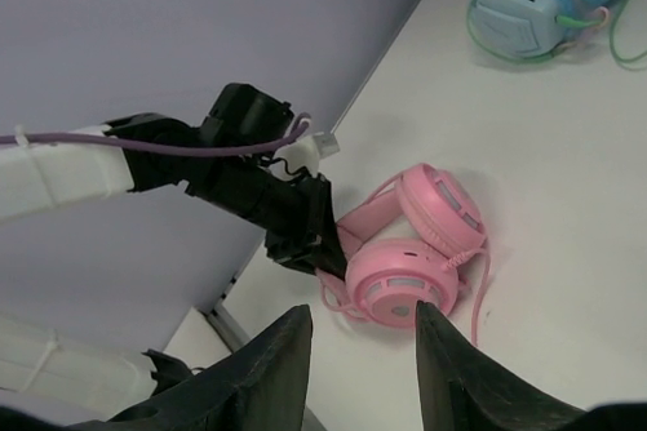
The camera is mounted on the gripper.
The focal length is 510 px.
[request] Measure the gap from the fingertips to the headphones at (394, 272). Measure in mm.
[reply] 313 mm
